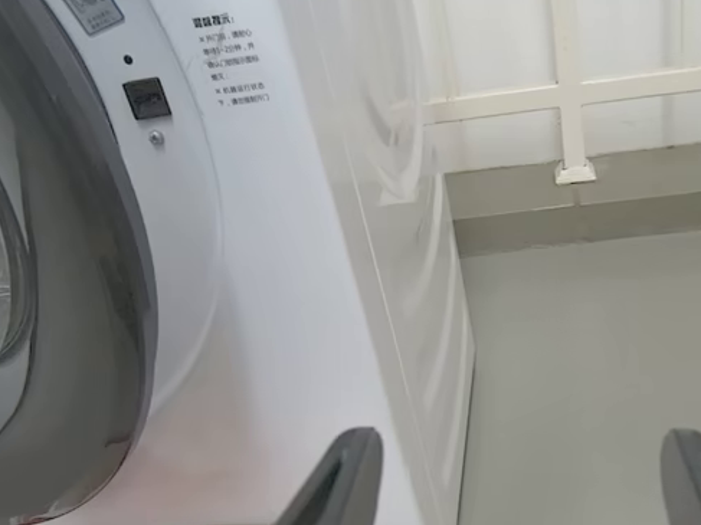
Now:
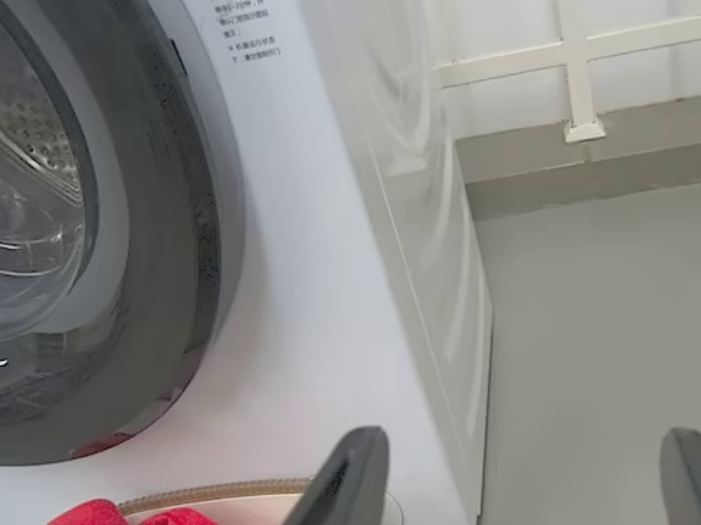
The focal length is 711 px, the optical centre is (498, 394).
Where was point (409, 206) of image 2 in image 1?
[395, 251]
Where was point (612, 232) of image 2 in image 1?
[598, 276]
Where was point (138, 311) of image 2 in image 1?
[106, 352]
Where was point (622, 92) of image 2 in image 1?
[614, 137]
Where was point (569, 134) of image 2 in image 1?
[560, 175]
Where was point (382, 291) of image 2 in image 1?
[362, 342]
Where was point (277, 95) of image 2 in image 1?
[263, 141]
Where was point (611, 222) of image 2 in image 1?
[597, 266]
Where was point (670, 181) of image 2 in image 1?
[657, 229]
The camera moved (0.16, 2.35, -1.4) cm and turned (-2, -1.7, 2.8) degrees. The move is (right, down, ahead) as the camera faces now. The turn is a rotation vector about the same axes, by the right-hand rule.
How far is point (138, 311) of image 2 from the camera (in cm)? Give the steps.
In image 1: (106, 352)
Lens distortion: small
Without the rotation = (106, 352) rotated by (2, 1.7, -2.8) degrees = (130, 346)
Parallax in y = 346 - 311 = 35 px
Pixels from centre = 346 - 394 = -48 px
Depth = (focal length * move down - pixels from centre * move ahead) / parallax = (711 * 2.35 - (-48) * (-1.4)) / 35 = (1670.85 - 67.2) / 35 = 1603.65 / 35 = 45.8 cm
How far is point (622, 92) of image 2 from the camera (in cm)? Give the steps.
In image 1: (614, 137)
Lens distortion: small
Without the rotation = (614, 137) rotated by (2, 1.7, -2.8) degrees = (624, 101)
Parallax in y = 101 - 92 = 9 px, too small to triangulate
Depth by eye ≈ 138.2 cm
